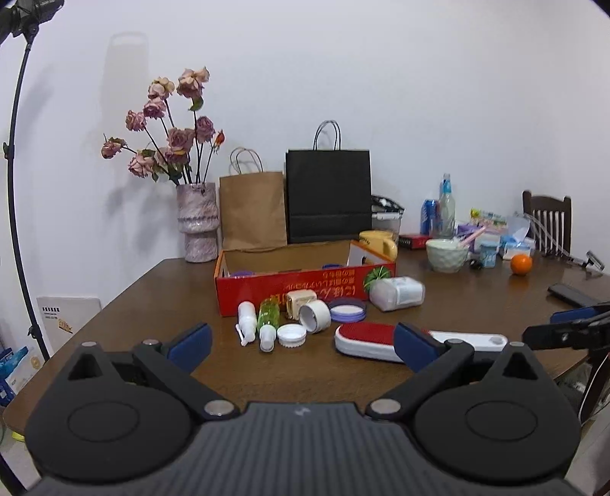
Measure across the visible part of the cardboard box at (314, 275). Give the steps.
True size ≈ 31.6 cm
Edge pixels: (215, 284), (395, 268)
Size in the image = sqrt((395 - 215)^2 + (284 - 268)^2) = 181 px
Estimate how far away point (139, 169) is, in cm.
63.5
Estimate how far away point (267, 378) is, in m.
0.301
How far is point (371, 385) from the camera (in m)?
0.281
